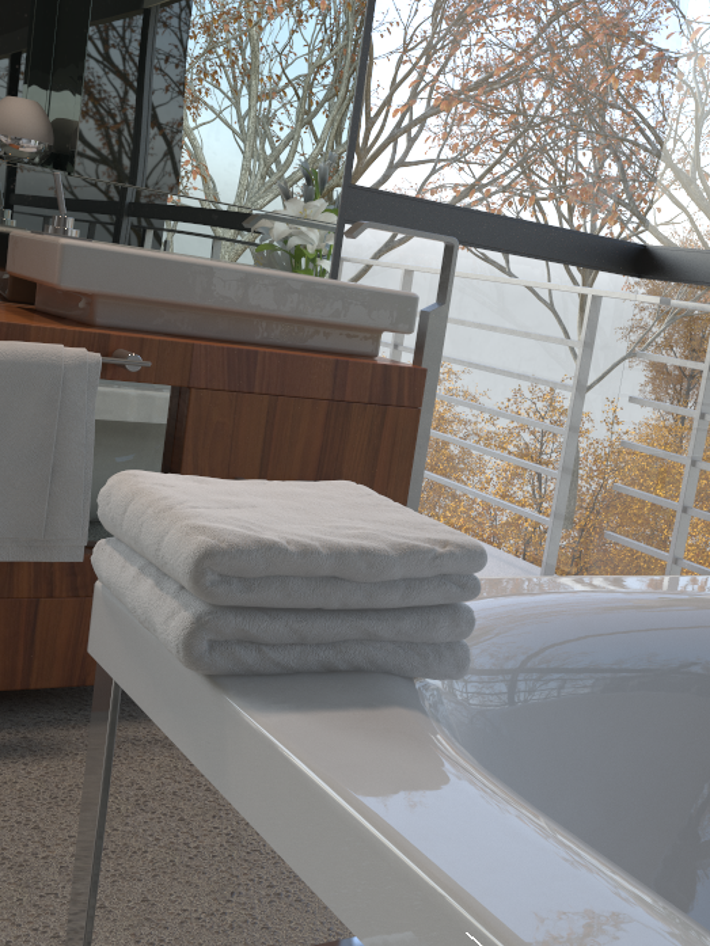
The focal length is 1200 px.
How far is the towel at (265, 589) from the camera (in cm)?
123.3
